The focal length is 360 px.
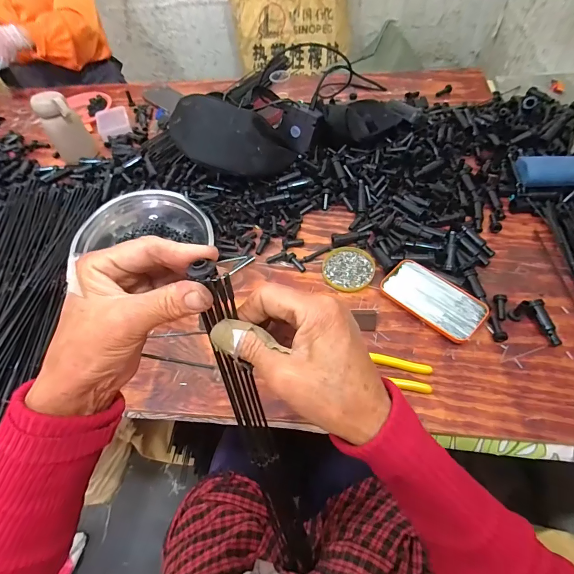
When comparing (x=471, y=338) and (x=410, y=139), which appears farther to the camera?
(x=410, y=139)

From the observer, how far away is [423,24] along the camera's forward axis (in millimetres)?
1584

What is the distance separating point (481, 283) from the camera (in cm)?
55.6

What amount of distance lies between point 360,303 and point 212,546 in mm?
420

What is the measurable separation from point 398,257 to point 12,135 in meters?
1.023

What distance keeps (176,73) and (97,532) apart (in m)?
1.982

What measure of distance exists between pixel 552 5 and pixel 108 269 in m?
1.435

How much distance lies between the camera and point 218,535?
21.13 inches

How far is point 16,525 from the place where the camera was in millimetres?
248

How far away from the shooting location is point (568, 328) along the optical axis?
49.9 cm

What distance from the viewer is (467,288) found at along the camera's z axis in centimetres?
54.0

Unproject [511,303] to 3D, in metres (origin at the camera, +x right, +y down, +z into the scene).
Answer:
(0.327, 0.024, 0.518)

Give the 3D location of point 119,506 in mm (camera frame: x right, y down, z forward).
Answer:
(-518, 677, 1099)

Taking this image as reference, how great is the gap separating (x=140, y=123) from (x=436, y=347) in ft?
2.844

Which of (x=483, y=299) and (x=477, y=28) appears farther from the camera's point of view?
(x=477, y=28)

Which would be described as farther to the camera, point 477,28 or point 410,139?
point 477,28

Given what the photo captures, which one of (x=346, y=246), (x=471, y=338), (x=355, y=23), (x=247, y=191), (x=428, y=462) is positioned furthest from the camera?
(x=355, y=23)

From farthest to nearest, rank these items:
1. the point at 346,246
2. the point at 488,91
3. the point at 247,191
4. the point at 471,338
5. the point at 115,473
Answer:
the point at 115,473 > the point at 488,91 > the point at 247,191 > the point at 346,246 > the point at 471,338

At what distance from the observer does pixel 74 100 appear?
101.2cm

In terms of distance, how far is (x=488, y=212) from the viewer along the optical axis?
627 mm

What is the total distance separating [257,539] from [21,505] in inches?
14.66

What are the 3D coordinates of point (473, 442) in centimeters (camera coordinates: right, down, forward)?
(23.9, 19.9, 45.6)

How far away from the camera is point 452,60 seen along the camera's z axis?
1.666 m
